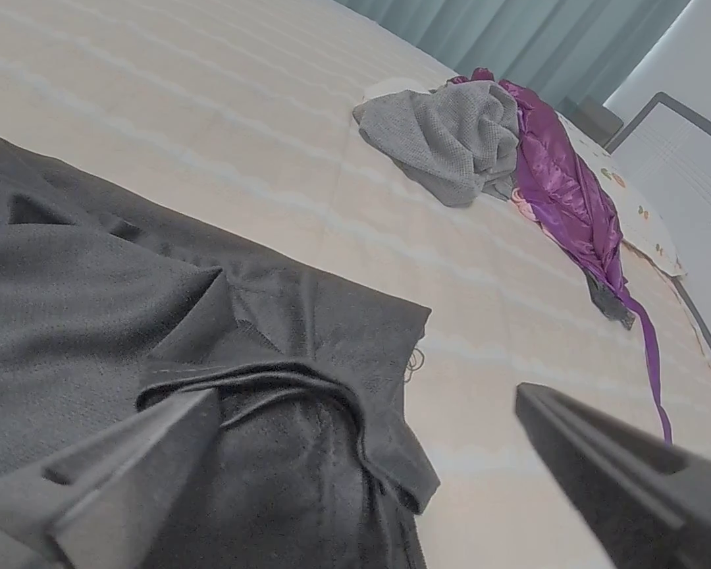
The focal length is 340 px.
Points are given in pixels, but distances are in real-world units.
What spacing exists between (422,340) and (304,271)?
0.295ft

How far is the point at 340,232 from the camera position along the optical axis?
24.1cm

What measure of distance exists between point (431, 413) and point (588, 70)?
5.828ft

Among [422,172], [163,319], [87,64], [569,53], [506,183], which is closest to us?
[163,319]

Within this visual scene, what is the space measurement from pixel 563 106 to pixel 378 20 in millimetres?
989

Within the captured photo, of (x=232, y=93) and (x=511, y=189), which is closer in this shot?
(x=232, y=93)

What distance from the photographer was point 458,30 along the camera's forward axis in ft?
3.846

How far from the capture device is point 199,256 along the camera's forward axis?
163 millimetres

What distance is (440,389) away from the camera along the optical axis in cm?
20.5

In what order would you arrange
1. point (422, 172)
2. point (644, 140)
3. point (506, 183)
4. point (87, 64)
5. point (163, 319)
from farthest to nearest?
1. point (644, 140)
2. point (506, 183)
3. point (422, 172)
4. point (87, 64)
5. point (163, 319)

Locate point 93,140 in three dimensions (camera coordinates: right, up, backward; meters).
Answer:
(-0.172, 0.086, -0.176)

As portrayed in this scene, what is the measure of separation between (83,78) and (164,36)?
0.460 ft

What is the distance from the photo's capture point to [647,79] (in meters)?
1.021

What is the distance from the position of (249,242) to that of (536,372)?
0.238 m

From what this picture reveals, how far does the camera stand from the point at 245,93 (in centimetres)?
28.8

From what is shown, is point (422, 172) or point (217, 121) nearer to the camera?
point (217, 121)

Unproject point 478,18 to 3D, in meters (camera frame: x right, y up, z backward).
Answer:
(0.524, 1.105, -1.117)

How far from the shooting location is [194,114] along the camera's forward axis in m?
0.237

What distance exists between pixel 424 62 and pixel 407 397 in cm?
93.9

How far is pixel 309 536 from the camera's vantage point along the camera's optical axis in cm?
12.0

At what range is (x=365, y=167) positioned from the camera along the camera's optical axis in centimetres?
30.9

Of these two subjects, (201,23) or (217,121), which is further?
(201,23)

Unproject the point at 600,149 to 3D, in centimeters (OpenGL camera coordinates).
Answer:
(86.2, 44.4, -96.3)
